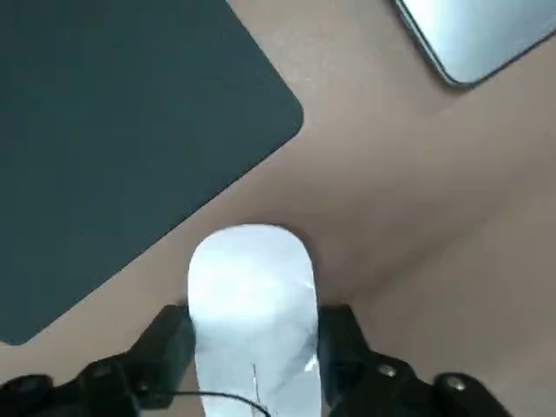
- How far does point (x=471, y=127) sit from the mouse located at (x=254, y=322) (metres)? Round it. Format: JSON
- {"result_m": 0.12}
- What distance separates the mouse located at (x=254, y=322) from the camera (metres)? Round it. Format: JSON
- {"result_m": 0.14}
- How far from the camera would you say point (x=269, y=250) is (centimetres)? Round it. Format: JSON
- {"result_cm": 14}
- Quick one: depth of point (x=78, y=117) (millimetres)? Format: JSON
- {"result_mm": 159}
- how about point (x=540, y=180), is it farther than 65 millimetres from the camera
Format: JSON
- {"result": true}
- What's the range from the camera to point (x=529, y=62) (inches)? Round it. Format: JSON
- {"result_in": 5}
